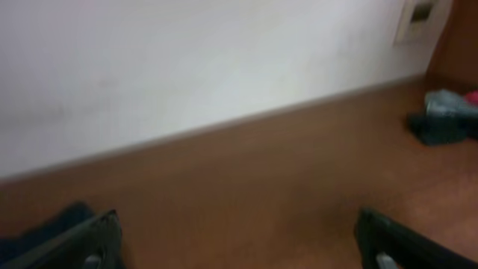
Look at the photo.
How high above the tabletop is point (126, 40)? 25.9 cm.
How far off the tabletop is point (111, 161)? 0.0 cm.
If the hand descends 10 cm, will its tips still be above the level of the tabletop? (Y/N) Y.
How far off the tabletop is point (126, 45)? 24.8 cm.
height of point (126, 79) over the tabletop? 17.7 cm.
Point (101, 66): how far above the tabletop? 21.4 cm.
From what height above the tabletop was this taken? 34.8 cm.
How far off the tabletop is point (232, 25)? 25.9 cm.
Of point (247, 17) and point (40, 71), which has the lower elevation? Point (40, 71).
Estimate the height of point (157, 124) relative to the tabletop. 4.9 cm.
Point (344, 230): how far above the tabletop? 0.0 cm.
